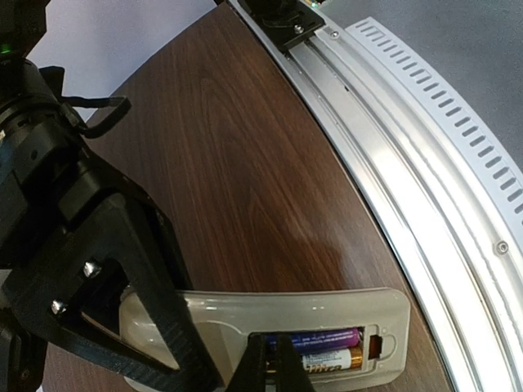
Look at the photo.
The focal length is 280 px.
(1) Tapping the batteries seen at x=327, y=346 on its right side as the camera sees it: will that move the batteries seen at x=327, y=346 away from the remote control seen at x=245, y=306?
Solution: no
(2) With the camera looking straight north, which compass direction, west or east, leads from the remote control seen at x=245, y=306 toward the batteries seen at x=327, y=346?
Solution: east
